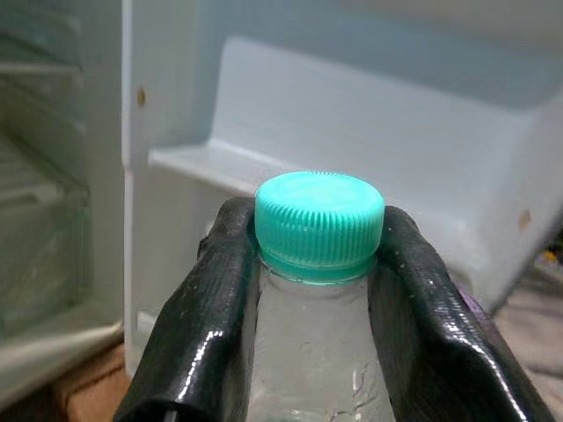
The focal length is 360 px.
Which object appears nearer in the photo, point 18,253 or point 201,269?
point 201,269

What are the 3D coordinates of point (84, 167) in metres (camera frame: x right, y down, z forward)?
(-0.266, -0.056, 0.469)

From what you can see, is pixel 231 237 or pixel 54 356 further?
pixel 54 356

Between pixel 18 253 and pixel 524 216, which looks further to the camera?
pixel 18 253

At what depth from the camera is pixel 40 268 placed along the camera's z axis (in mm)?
534

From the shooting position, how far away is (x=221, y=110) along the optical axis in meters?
0.364

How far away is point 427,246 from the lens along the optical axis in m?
0.075

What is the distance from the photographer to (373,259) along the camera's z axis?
0.258ft

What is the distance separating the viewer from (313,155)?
1.160 ft

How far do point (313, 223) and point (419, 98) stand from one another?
0.274 m

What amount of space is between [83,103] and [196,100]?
173 mm

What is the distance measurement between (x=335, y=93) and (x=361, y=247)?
27.7cm

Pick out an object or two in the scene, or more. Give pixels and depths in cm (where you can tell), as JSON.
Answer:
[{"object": "clear plastic bottle", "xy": [311, 352]}, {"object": "moulded door shelf", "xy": [263, 171], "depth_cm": 35.0}, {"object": "open fridge door", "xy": [369, 132]}]

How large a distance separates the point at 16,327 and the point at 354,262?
655mm

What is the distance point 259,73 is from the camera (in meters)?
0.338

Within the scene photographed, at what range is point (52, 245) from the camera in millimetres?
529

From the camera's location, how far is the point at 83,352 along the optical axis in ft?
1.820

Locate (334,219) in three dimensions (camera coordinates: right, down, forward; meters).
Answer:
(0.010, 0.002, 0.070)
